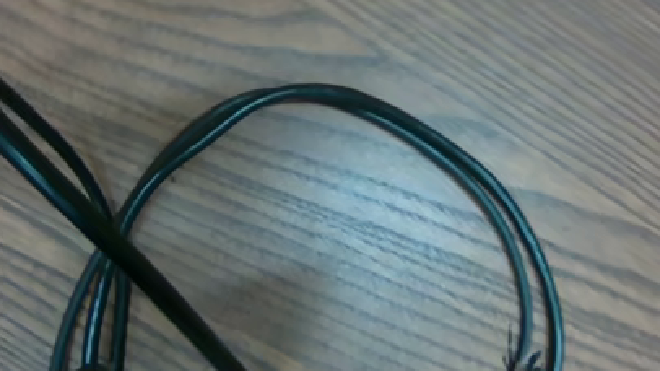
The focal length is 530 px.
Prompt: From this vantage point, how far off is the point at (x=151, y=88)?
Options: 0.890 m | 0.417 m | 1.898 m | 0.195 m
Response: 0.195 m

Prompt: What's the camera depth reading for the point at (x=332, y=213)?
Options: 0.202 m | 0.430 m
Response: 0.202 m

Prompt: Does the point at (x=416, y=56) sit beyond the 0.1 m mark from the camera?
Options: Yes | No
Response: Yes

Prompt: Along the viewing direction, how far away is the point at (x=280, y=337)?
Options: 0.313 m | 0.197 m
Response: 0.197 m

